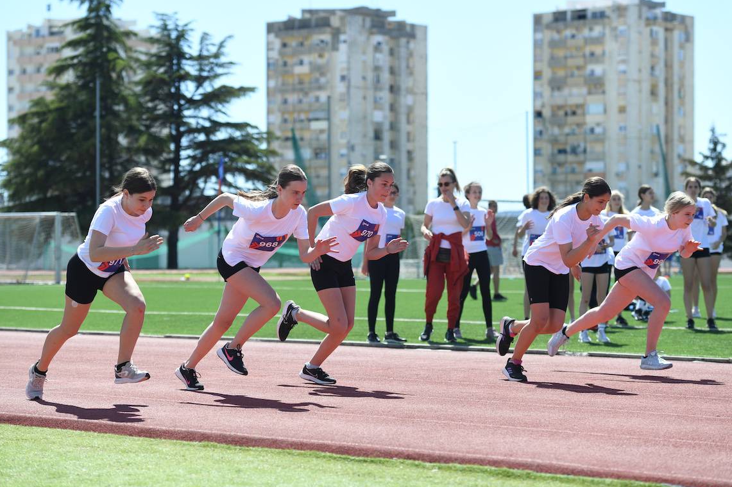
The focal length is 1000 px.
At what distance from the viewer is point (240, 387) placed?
28.7 ft

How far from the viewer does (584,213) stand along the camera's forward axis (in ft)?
30.5

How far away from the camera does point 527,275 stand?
9494mm

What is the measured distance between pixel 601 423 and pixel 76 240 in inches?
1855

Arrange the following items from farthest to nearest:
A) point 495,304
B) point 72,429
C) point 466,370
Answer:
point 495,304 > point 466,370 > point 72,429

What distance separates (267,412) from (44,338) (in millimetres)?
7913

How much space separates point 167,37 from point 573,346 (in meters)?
57.7

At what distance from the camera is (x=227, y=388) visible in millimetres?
8659

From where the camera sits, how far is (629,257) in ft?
32.2

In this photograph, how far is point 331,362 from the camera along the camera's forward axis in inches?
427

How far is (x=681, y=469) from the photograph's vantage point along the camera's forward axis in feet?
17.3

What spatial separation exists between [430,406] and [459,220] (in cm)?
558

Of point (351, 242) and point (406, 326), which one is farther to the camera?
point (406, 326)

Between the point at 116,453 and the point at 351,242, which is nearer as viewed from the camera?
the point at 116,453

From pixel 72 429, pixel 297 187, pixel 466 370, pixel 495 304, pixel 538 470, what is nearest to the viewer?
pixel 538 470

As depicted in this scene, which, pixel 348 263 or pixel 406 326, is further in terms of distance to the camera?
pixel 406 326

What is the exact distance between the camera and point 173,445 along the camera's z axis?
239 inches

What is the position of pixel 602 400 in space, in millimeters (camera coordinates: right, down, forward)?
(1872, 1244, 7918)

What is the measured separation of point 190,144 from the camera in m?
66.7

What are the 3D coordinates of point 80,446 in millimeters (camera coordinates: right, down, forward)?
(-1721, 1228, 6032)

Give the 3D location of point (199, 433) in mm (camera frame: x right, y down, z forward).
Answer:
(-1038, 1189, 6248)

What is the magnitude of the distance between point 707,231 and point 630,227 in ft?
21.3

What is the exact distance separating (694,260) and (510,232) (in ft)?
112
